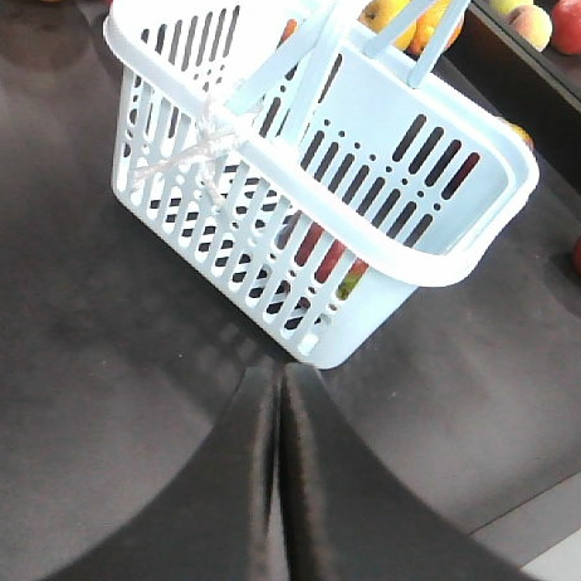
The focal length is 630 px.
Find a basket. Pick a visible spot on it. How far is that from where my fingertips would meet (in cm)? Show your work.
Where the fingertips would meet: pixel (276, 412), depth ≈ 12.0 cm
Basket: pixel (289, 184), depth ≈ 33.2 cm
Ahead = object depth - fingertip depth = 33.2 - 12.0 = 21.2 cm
Right of the fingertips ≈ 0.7 cm
Down from the fingertips ≈ -6.8 cm
Total distance = sqrt(ahead^2 + right^2 + down^2) = sqrt(21.2^2 + 0.7^2 + (-6.8)^2) = 22.3 cm
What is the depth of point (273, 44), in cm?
51.8
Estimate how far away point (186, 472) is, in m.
0.082
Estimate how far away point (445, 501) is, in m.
0.415
